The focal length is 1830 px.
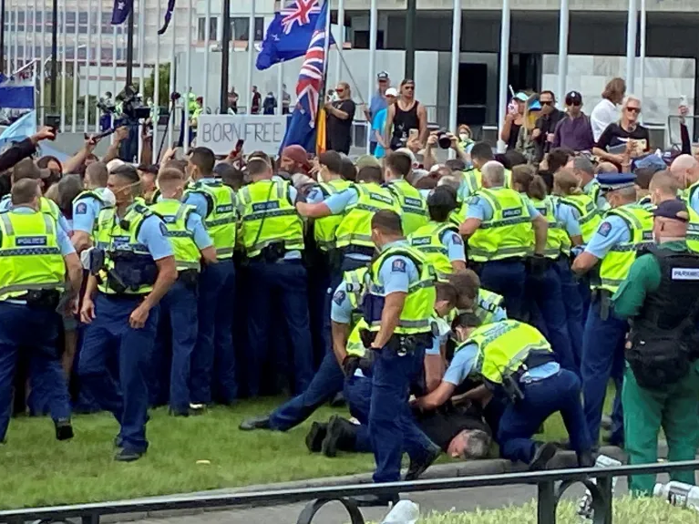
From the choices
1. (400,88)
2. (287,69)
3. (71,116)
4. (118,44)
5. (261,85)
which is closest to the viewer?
(400,88)

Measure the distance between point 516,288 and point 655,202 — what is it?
211cm

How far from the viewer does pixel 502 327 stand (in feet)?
37.9

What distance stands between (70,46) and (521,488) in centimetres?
6370

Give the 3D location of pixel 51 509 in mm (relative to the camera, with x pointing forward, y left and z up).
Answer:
(5754, 939, -781)

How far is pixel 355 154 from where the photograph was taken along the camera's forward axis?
32.8 meters

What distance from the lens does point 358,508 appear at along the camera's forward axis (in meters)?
6.98

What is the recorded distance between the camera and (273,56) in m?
23.3

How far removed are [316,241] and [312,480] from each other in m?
3.43

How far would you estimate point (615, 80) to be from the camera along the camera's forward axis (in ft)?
61.1

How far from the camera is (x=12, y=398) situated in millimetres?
13108

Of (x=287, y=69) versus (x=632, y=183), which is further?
(x=287, y=69)

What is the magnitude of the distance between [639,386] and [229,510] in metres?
2.48

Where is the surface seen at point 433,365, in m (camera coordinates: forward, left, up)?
(12.16, -0.56, -0.69)

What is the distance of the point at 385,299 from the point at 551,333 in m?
4.40

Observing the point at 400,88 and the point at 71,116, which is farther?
the point at 71,116

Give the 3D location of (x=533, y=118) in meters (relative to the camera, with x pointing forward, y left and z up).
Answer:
(21.66, -2.18, 1.70)

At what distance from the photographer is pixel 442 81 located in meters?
48.4

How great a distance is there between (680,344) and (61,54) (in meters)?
54.0

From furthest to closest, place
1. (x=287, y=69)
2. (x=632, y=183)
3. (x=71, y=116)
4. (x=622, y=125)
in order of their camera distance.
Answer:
(x=71, y=116) > (x=287, y=69) > (x=622, y=125) > (x=632, y=183)

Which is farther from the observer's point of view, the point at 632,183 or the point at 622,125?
the point at 622,125

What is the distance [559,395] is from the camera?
38.0ft

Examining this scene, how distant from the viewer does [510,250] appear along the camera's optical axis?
14278mm
